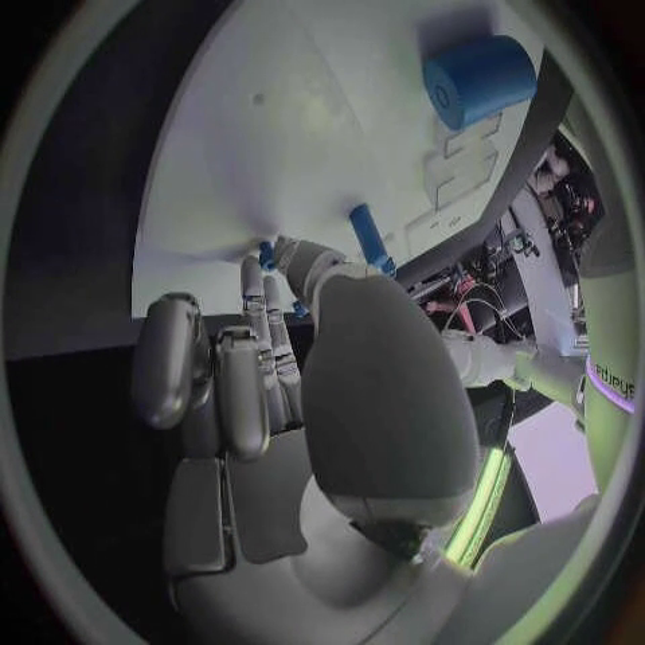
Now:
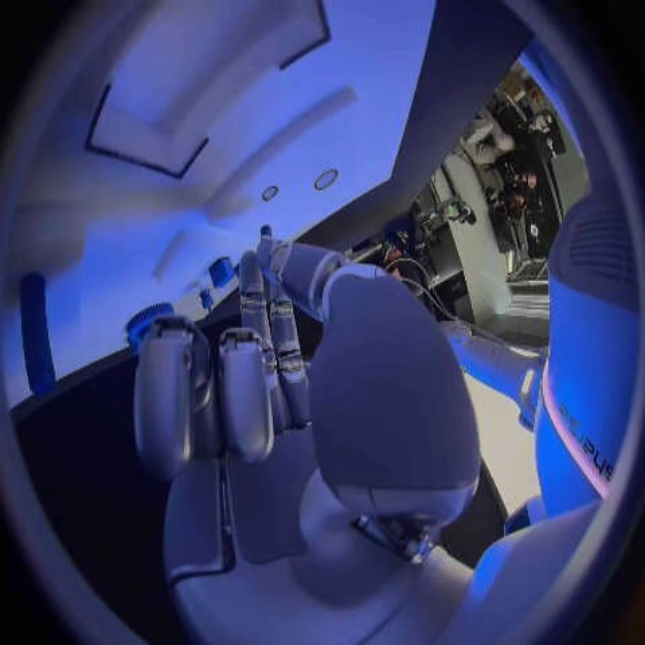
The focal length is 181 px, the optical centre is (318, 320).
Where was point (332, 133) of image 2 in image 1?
[466, 199]
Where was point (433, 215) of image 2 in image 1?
[499, 249]
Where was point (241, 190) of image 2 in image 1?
[427, 219]
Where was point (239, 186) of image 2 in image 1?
[428, 217]
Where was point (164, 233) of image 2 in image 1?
[389, 228]
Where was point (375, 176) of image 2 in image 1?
[471, 218]
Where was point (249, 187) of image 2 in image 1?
[431, 218]
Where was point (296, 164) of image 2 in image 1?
[449, 211]
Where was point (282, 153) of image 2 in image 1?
[449, 206]
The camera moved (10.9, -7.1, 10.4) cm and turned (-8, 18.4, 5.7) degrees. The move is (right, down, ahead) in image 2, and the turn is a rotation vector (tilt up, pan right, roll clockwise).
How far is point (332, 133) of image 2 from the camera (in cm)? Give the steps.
Match in image 1: (466, 199)
Lens distortion: too large to triangulate
Depth by eye ≈ 9.2 cm
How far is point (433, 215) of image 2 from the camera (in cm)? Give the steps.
Match in image 1: (499, 249)
Lens distortion: too large to triangulate
Depth by eye ≈ 116.1 cm
